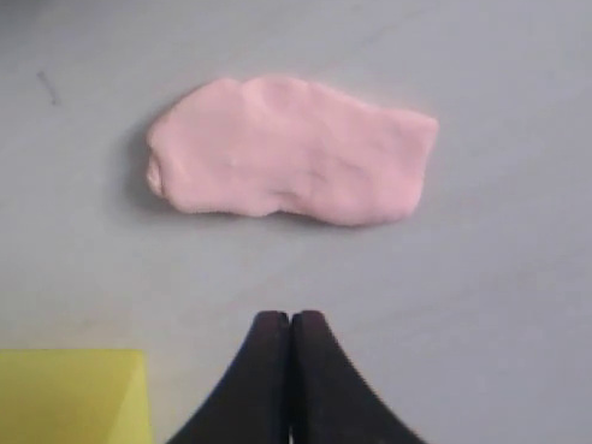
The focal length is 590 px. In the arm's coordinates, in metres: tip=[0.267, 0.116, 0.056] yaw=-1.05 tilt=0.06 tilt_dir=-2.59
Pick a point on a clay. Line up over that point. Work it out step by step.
Clay: pixel (294, 164)
Spot straight below the gripper: (287, 217)
Error right in the image ≈ 0.001 m
Error up in the image ≈ 0.018 m
Image right, in the arm's axes = (cos(yaw), sin(yaw)) = (cos(-1.05), sin(-1.05)) = (0.498, -0.867)
Image up, in the arm's axes = (-sin(yaw), cos(yaw)) = (0.867, 0.498)
Move = error right × image right + error up × image up = 0.001 × (0.498, -0.867) + 0.018 × (0.867, 0.498) = (0.016, 0.008) m
Goal = tip + move = (0.267, 0.116) + (0.016, 0.008) = (0.283, 0.124) m
Distance to move = √(0.016² + 0.008²) = 0.018 m
Lined up before the move (within 0.02 m)? 0.018 < 0.02, so yes
